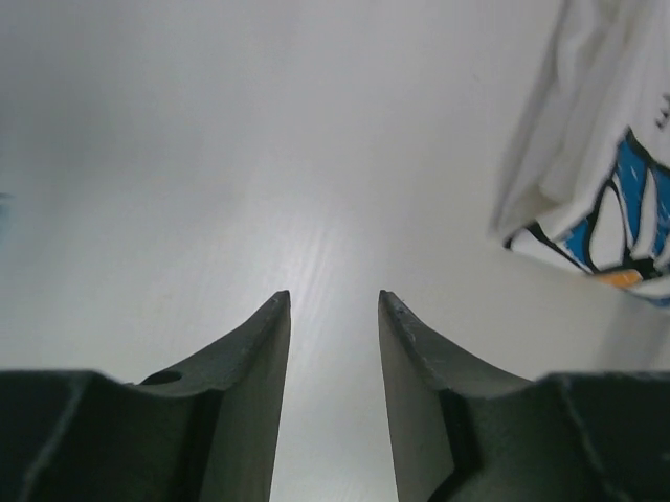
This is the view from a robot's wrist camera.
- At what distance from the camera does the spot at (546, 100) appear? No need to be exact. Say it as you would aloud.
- Twenty-seven centimetres
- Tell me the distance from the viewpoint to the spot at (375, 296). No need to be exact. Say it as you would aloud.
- Twenty-five centimetres
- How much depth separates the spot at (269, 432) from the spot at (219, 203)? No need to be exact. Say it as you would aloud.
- Ten centimetres
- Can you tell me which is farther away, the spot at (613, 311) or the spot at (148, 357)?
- The spot at (613, 311)
